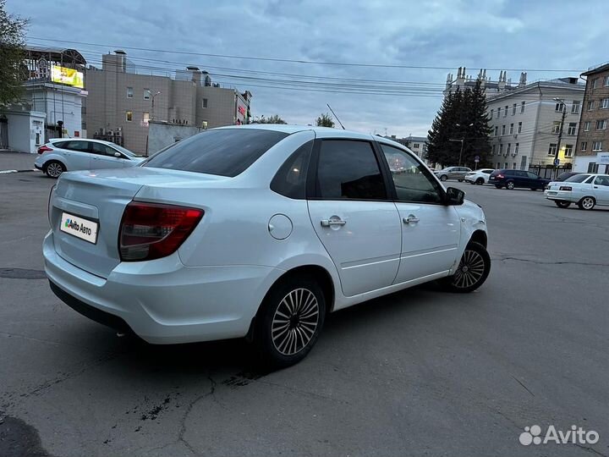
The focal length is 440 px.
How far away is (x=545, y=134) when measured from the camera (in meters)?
63.5

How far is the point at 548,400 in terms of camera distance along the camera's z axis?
3033mm

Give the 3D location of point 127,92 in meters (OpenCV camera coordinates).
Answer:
(-23.59, -18.07, 58.22)

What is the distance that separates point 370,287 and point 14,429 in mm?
2658

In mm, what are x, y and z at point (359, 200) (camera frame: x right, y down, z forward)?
(462, -229, 3645)

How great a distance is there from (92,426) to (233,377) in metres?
0.94

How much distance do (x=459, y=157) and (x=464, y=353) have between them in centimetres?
7025

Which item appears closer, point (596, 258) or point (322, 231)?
point (322, 231)

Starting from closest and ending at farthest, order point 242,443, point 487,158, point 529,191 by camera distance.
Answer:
point 242,443 → point 529,191 → point 487,158

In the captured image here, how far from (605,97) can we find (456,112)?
70.9ft

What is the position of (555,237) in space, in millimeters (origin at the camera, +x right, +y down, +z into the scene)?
(6125, 217, 10680)

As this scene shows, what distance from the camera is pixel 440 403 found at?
2.92m

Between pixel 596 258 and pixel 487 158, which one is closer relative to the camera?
pixel 596 258

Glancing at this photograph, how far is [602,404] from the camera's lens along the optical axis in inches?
119

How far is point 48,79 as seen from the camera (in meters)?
44.6

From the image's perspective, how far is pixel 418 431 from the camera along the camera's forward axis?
2.61 metres

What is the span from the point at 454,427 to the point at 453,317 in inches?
81.7

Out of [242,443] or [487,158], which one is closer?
[242,443]

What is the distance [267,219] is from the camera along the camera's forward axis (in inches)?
113

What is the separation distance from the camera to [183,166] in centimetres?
342

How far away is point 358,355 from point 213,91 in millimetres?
64601

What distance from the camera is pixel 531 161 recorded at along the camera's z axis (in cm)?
6444

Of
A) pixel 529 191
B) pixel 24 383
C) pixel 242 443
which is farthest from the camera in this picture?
pixel 529 191
